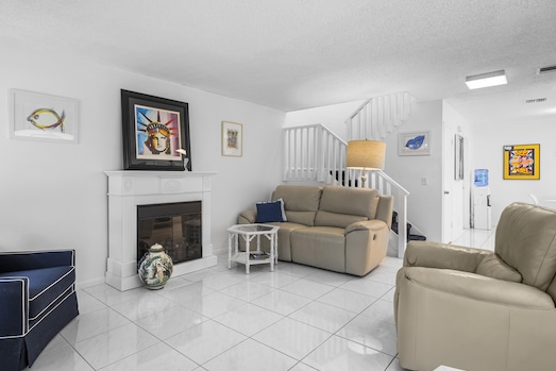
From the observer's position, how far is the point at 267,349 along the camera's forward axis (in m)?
2.24

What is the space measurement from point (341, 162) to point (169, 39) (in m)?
3.60

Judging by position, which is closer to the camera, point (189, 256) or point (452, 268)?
point (452, 268)

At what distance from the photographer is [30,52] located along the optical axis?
9.54ft

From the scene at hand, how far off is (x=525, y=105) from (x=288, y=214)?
4644 millimetres

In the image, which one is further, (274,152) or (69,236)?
(274,152)

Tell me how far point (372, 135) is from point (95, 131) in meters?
4.41

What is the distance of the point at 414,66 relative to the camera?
3.60 meters

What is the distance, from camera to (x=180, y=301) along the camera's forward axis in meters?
3.06

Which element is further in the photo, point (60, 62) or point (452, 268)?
point (60, 62)

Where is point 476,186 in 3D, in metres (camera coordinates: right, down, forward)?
(4.69, 0.02, 7.73)

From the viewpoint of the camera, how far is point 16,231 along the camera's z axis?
9.36 feet

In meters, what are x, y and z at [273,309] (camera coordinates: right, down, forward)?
(-0.04, 1.12, 2.90)

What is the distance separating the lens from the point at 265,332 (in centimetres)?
248

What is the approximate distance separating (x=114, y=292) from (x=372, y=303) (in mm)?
2603

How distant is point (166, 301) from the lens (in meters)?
3.05

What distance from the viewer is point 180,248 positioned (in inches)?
156

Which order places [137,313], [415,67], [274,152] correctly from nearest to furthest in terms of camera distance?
[137,313] → [415,67] → [274,152]

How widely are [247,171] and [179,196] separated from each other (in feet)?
5.06

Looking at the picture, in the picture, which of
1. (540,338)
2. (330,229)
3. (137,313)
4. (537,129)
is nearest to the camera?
(540,338)

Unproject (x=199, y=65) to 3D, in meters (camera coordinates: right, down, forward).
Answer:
(-0.88, -1.34, 3.48)

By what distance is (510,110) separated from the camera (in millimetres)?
6124

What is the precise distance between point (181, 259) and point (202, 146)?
1.62m
